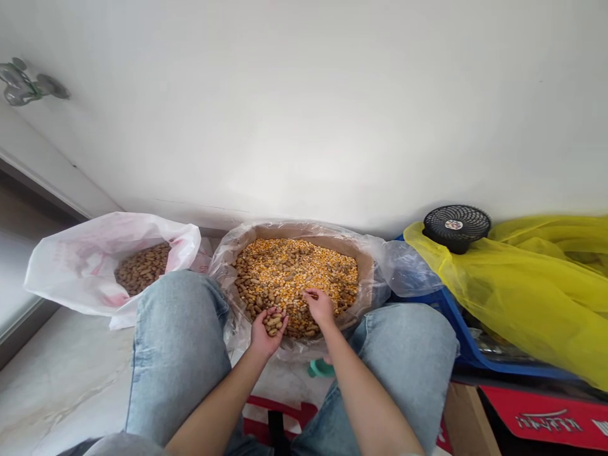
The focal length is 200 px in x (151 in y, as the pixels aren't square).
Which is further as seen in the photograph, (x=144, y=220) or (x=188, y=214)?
(x=188, y=214)

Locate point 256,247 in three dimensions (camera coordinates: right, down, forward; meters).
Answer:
(-0.185, 0.100, 0.747)

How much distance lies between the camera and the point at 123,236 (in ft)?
1.89

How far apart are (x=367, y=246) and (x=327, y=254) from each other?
19.4 centimetres

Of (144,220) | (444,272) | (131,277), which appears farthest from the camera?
(131,277)

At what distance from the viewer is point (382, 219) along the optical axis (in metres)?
0.72

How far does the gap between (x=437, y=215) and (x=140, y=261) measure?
1046mm

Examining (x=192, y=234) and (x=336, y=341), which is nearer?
(x=336, y=341)

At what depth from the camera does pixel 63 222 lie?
0.62 metres

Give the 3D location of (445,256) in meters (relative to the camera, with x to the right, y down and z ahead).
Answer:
(0.339, 0.093, 0.519)

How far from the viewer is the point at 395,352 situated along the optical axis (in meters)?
0.35

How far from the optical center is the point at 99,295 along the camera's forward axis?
47.4 centimetres

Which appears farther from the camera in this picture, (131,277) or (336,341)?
(131,277)

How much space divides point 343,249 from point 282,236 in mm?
238

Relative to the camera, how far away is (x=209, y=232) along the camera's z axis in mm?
916

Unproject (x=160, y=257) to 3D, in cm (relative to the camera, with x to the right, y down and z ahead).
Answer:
(-56.5, 15.5, 73.4)

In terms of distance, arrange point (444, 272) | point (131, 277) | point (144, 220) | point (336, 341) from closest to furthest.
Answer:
point (336, 341) → point (444, 272) → point (144, 220) → point (131, 277)

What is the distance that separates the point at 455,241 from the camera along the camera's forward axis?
0.61 meters

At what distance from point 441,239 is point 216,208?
74.7cm

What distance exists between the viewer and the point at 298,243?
793 mm

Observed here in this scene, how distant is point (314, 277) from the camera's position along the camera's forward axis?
639mm

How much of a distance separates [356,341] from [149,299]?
16.80 inches

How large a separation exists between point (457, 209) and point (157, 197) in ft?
3.12
